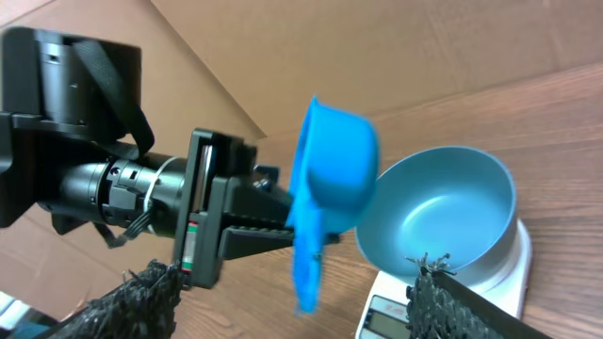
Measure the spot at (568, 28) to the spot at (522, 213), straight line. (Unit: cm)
28.4 centimeters

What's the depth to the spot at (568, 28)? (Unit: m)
0.426 meters

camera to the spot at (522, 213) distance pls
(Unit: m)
0.356 meters

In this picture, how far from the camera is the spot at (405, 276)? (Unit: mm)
286 millimeters

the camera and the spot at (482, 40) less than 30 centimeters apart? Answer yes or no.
No

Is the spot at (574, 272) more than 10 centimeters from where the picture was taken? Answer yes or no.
Yes

